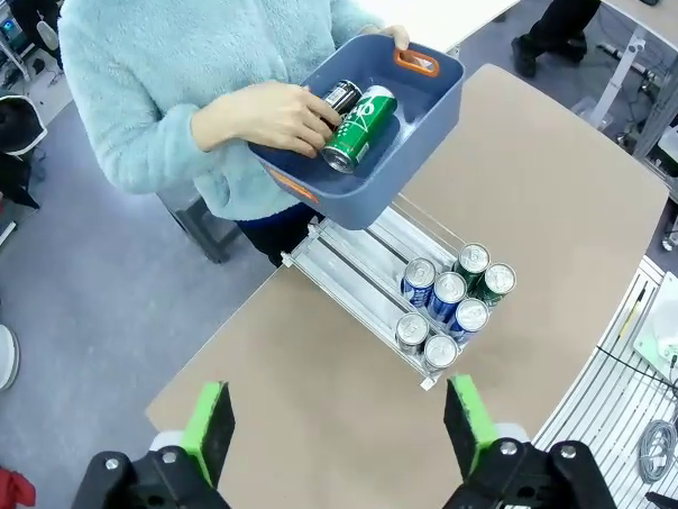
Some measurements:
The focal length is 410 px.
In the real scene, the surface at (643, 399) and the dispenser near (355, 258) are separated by 78 centimeters, point to point.
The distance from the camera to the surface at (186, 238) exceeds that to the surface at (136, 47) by 144 centimeters.
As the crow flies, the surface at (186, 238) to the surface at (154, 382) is 71 centimeters.
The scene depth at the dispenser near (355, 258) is 80 centimeters.
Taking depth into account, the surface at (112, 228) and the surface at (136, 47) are 182 centimeters apart.
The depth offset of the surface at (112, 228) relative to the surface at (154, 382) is 34 centimeters.
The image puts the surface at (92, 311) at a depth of 181 centimeters.
